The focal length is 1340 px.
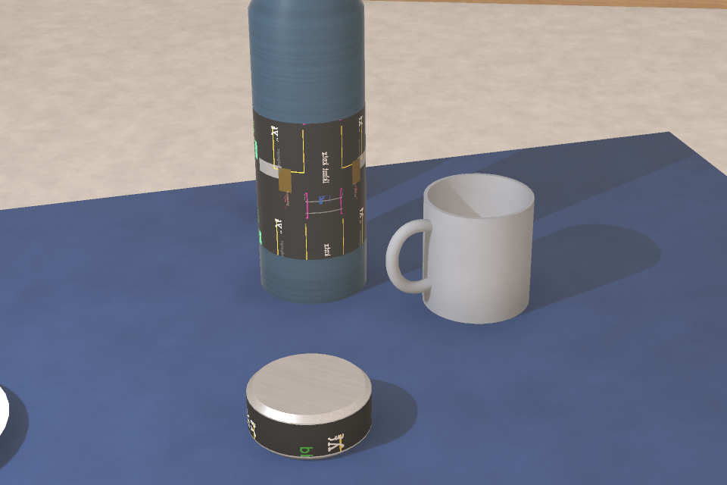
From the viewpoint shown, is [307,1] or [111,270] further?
[111,270]

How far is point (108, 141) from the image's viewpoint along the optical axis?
309.3 cm

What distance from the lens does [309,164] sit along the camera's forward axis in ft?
3.342

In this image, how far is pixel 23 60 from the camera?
3618mm

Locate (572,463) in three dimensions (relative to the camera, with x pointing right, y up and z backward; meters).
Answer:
(0.138, -0.145, -0.879)

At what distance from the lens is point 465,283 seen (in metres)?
1.029

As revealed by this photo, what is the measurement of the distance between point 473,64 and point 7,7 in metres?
1.480

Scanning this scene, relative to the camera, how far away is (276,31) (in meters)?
0.977

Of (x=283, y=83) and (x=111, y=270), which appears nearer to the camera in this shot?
(x=283, y=83)

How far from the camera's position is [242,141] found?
3.086 meters

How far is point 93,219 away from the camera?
1.218 metres

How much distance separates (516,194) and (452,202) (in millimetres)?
53

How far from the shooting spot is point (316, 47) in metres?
0.978

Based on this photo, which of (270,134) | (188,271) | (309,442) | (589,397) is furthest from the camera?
(188,271)

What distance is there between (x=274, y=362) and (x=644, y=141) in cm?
59.7

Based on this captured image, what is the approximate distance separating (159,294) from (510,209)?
0.964 ft

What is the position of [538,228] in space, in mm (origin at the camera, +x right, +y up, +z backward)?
(156, 13, -1194)
